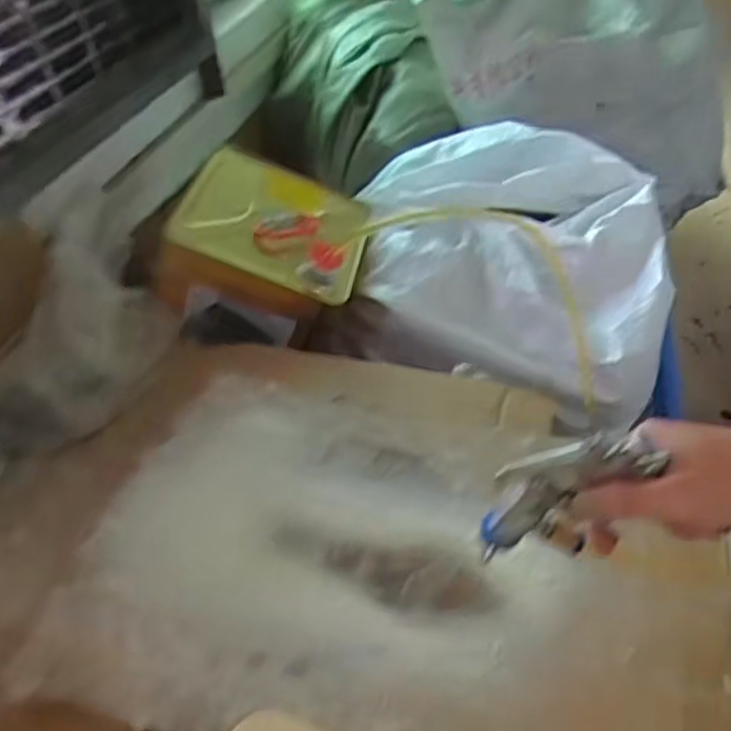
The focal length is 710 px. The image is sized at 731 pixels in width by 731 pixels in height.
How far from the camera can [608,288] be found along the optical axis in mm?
885

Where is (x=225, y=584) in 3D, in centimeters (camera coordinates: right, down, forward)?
(-11.7, 18.6, 60.9)

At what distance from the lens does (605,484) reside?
1.296 ft

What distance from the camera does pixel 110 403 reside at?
83.5cm

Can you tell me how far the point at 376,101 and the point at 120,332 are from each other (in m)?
0.675

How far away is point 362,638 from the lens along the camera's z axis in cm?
57.8

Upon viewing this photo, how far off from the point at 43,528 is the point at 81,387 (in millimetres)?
195

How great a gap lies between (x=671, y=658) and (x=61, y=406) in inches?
26.38

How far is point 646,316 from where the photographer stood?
85.3 centimetres

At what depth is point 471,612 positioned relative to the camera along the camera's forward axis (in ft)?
1.952

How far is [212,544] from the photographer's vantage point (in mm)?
636

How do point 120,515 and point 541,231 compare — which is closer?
point 120,515

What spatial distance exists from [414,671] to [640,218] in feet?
2.082

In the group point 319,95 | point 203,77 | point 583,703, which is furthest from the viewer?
point 319,95

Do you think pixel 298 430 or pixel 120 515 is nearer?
pixel 120 515

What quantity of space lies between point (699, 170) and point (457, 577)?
3.469 ft

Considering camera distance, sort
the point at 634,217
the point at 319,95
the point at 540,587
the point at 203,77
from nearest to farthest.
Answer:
1. the point at 540,587
2. the point at 634,217
3. the point at 203,77
4. the point at 319,95

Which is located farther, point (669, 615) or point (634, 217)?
point (634, 217)

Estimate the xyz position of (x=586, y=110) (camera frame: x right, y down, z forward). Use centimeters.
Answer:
(38.1, -43.7, 119.0)

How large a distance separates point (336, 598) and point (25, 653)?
246mm

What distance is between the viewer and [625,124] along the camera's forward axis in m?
1.184

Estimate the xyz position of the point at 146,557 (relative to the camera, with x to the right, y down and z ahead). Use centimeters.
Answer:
(-18.8, 16.7, 62.9)

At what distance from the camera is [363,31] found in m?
1.370
